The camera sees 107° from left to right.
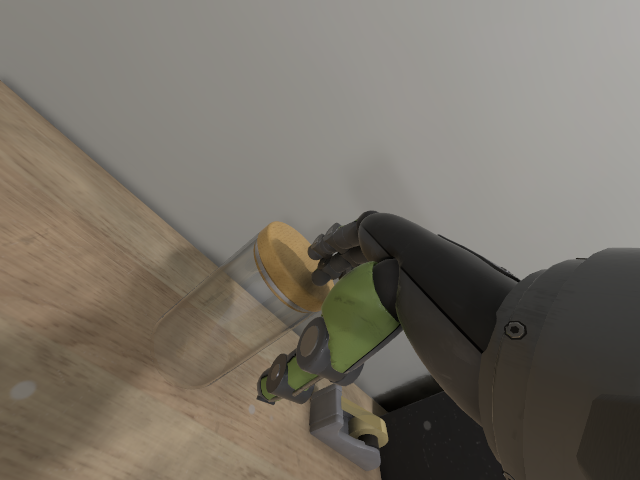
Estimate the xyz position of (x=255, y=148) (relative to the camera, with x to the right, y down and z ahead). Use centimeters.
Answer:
(-8.6, -12.2, 31.6)

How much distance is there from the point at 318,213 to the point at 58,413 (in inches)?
12.28

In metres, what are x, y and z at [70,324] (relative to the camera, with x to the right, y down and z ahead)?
(-0.222, 0.075, 0.211)

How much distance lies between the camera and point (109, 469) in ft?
0.594

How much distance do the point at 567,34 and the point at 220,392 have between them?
0.556m

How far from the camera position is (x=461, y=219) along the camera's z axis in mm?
352

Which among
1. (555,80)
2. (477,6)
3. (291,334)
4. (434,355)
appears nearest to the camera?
(434,355)

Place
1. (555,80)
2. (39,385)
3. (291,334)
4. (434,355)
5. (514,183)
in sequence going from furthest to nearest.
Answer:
(291,334), (514,183), (555,80), (39,385), (434,355)

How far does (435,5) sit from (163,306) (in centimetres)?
45.0

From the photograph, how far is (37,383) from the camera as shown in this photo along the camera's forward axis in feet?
0.582

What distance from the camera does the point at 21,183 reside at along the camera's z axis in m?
0.243

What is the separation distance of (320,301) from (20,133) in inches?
15.28

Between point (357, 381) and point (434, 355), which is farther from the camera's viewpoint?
point (357, 381)

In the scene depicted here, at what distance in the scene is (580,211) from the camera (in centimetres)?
34.1

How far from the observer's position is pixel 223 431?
25.9 centimetres

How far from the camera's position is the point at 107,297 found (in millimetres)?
245

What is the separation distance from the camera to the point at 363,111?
29.3 cm

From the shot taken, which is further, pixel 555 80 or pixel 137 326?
pixel 555 80

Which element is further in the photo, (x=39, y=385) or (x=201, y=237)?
(x=201, y=237)

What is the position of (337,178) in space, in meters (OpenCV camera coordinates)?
(0.024, -0.086, 0.331)

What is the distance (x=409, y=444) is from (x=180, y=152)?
604 mm

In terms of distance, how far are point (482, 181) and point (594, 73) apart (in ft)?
0.495

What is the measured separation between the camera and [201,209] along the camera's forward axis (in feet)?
1.172
